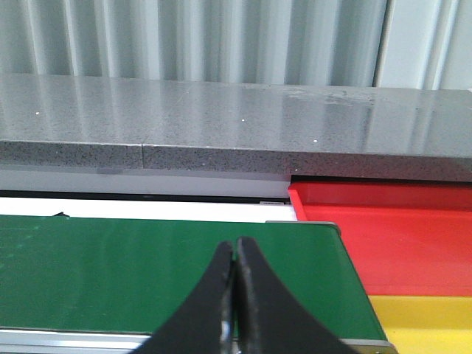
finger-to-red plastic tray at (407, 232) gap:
45 cm.
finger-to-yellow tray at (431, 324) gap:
31 cm.
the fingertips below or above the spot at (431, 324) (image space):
Above.
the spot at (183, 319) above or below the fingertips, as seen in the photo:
Below.
